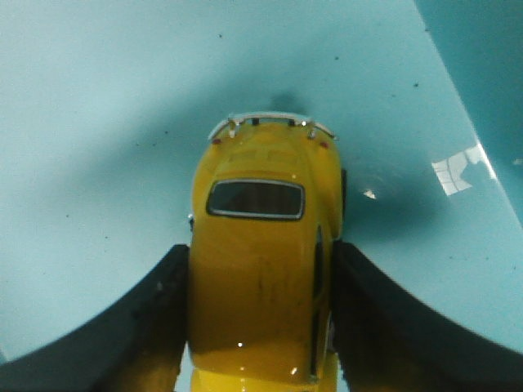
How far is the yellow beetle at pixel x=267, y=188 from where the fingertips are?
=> 1.3 inches, roughly.
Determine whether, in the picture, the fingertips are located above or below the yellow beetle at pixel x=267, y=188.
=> The fingertips appear below the yellow beetle at pixel x=267, y=188 in the picture.
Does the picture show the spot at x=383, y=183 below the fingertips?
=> No.
